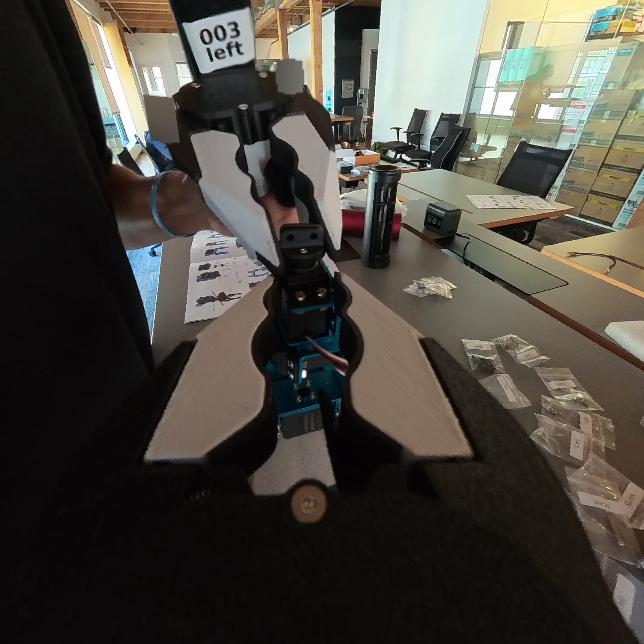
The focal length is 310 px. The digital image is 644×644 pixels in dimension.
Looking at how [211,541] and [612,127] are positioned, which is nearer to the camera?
[211,541]

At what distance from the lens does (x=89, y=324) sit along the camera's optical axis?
19.9 centimetres

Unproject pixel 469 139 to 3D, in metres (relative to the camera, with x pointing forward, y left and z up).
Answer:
(4.820, -2.329, 2.917)

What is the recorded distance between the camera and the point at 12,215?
147 mm

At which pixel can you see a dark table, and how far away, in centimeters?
(460, 299), 51.9 centimeters

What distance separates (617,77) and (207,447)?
4979 mm

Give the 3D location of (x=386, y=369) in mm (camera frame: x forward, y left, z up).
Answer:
(84, -17, -12)

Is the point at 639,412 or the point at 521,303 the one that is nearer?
the point at 639,412

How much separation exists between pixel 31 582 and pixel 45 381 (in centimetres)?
16.8

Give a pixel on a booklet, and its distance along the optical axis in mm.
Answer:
(216, 283), 568 mm

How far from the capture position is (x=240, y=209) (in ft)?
0.447

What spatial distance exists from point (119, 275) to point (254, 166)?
0.137 metres

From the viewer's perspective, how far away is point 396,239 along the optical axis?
2.312ft

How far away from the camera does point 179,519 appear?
5.0 centimetres

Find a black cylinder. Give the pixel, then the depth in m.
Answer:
[379,216], 0.545 m

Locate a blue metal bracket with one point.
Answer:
(302, 390)

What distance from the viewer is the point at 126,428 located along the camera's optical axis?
6.8cm

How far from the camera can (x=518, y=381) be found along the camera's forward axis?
1.245 ft

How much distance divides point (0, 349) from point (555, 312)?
0.630 meters

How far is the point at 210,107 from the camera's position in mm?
169

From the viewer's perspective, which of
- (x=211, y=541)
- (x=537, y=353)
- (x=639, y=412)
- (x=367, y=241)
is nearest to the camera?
(x=211, y=541)
